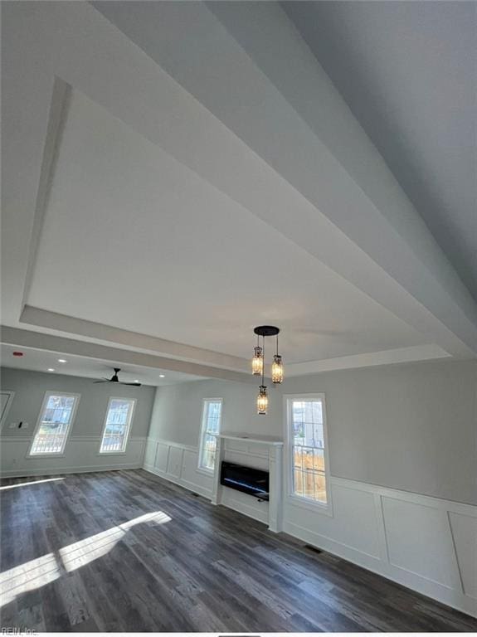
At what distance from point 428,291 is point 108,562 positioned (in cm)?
439

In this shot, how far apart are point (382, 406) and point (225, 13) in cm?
422

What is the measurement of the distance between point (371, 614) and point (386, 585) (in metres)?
0.68

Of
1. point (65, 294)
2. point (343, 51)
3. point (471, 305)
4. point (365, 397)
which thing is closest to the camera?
point (343, 51)

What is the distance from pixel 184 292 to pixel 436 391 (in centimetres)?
322

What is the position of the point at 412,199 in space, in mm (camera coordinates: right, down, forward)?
(846, -578, 1342)

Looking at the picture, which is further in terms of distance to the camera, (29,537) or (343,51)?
(29,537)

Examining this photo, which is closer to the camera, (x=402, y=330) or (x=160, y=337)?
(x=402, y=330)

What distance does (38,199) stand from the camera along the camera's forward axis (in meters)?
1.34

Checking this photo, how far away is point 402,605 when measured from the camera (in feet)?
9.17

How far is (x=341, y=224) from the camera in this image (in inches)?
42.5

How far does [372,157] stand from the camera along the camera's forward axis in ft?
3.47

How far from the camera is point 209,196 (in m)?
1.35

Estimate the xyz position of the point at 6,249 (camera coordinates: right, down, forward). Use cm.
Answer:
(-136, -41, 162)

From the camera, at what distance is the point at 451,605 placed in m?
2.82

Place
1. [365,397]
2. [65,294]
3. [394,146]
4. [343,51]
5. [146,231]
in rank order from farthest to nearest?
[365,397] → [65,294] → [146,231] → [394,146] → [343,51]

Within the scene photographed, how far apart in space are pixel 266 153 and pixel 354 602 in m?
4.05

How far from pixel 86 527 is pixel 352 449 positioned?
421 cm

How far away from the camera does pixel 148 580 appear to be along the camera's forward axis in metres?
2.99

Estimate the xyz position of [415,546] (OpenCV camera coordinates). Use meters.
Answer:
(2.03, 2.62, 3.18)

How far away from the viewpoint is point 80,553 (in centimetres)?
348

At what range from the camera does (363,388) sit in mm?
4039

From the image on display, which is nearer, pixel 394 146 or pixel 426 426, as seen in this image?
pixel 394 146
